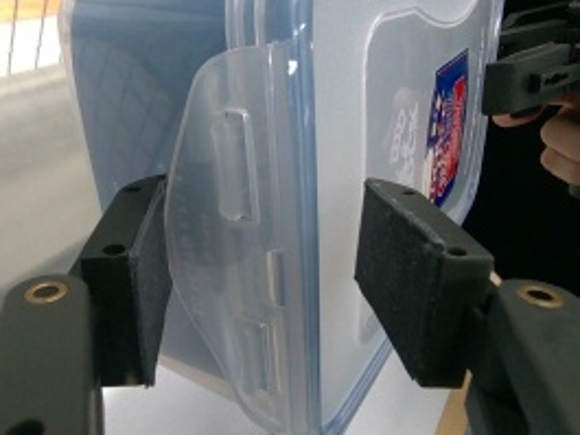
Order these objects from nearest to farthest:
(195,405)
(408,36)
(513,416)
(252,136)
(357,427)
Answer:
(513,416) < (252,136) < (408,36) < (195,405) < (357,427)

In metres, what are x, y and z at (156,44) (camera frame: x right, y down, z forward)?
(-0.031, -0.041, 0.109)

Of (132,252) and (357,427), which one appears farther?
(357,427)

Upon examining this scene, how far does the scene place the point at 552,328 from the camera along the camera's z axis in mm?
69

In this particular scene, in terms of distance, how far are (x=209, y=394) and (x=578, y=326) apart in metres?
0.25

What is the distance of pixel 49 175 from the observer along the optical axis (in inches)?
12.11

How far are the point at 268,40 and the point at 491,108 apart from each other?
0.16 m

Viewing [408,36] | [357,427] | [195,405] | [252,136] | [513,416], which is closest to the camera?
[513,416]

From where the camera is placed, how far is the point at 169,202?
0.12 meters

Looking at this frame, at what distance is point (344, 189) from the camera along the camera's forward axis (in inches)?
5.44

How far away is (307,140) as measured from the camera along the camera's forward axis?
0.326 feet

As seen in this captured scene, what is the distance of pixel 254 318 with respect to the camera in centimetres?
12.5

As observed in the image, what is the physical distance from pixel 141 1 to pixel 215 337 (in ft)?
0.30

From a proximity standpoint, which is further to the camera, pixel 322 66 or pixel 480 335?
pixel 322 66

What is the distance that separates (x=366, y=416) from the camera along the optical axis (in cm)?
34.0

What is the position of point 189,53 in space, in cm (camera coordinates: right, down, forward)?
(-2.3, -3.7, 10.5)

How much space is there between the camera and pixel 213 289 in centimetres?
12.8

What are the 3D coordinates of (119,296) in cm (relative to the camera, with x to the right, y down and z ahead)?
(-2.9, 1.3, 7.7)

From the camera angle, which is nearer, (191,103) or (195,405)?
(191,103)

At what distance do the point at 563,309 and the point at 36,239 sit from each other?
27.8cm

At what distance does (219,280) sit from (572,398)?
0.09 metres

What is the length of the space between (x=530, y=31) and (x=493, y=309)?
23.7 cm

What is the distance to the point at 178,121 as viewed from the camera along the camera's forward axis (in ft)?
0.39
